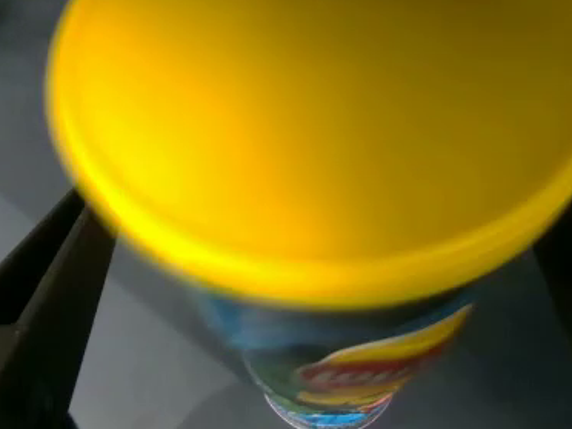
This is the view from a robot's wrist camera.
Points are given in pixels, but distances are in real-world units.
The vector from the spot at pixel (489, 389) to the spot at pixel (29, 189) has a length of 28 centimetres.
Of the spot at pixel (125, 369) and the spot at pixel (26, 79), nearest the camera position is the spot at pixel (125, 369).
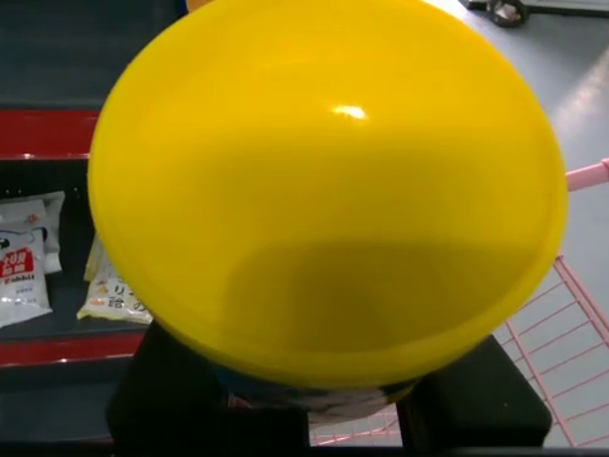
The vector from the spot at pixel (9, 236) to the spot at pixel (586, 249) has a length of 196 centimetres.
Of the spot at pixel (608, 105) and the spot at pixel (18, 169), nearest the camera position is the spot at pixel (18, 169).
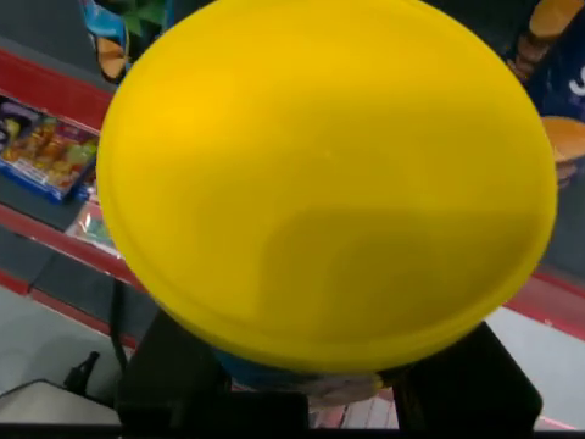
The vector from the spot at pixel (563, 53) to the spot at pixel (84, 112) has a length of 33 centimetres.
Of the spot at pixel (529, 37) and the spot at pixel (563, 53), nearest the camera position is the spot at pixel (563, 53).
